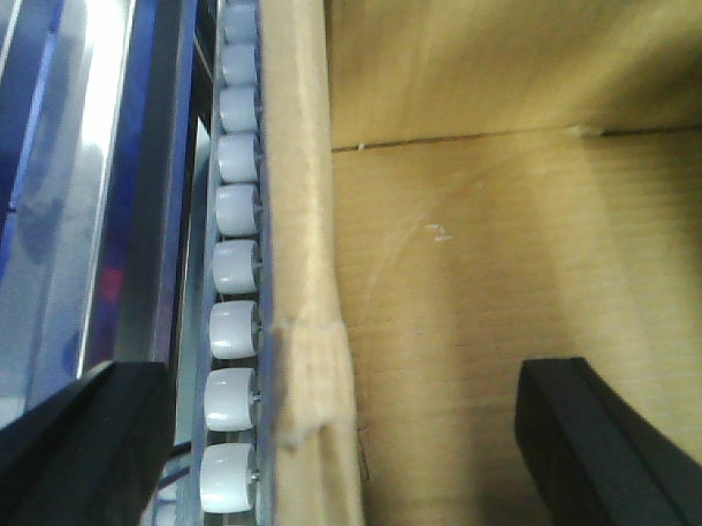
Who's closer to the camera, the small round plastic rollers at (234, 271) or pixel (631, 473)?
Pixel (631, 473).
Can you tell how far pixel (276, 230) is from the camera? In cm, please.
10.2 centimetres.
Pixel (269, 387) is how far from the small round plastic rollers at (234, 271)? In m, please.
0.215 metres.
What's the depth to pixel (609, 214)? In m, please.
0.315 metres.
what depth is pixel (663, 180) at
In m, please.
0.323 metres.
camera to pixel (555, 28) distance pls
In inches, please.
9.7 inches.
